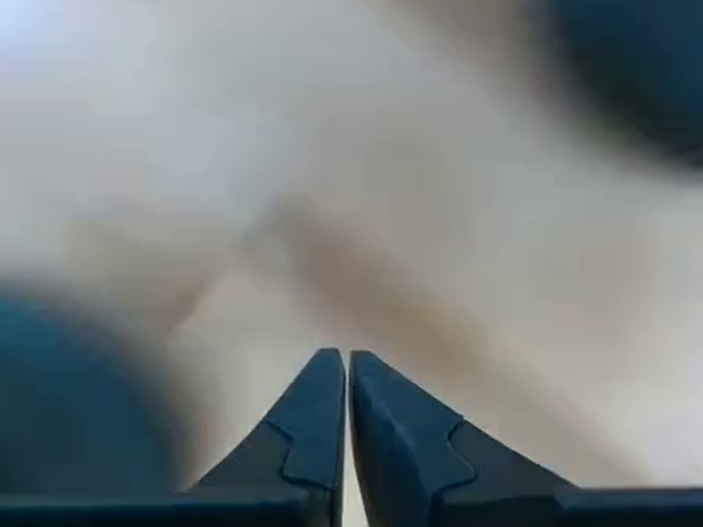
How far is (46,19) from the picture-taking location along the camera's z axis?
12.8 centimetres

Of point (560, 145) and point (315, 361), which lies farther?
point (560, 145)

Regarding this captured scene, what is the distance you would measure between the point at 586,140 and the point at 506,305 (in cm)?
4.0

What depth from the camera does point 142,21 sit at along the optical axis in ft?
0.414

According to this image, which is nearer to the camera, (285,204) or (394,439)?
(394,439)

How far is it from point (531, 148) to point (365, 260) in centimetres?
4.4

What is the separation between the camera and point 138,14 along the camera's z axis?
0.126 m

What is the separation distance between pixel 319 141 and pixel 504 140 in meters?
0.041

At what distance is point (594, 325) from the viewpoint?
0.426 feet

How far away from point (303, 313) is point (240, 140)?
44 mm

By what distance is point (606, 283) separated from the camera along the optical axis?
12.8 cm

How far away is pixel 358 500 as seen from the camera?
0.142 meters

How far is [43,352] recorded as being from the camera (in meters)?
0.139

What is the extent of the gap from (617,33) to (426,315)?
72 mm

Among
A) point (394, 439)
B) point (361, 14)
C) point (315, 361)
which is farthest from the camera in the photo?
point (361, 14)

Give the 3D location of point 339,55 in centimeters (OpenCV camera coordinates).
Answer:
(-0.3, -4.6, 12.4)

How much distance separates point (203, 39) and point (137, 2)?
0.71 inches

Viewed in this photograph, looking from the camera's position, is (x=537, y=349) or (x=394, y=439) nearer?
(x=394, y=439)

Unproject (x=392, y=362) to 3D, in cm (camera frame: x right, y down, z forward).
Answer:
(1.0, 2.4, 13.5)

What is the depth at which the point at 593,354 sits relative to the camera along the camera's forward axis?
0.131 m

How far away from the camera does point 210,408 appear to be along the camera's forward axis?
0.140m

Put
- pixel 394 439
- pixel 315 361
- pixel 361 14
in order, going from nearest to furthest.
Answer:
pixel 394 439
pixel 315 361
pixel 361 14

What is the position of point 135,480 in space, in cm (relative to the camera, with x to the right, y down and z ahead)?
(-5.8, 5.8, 14.2)
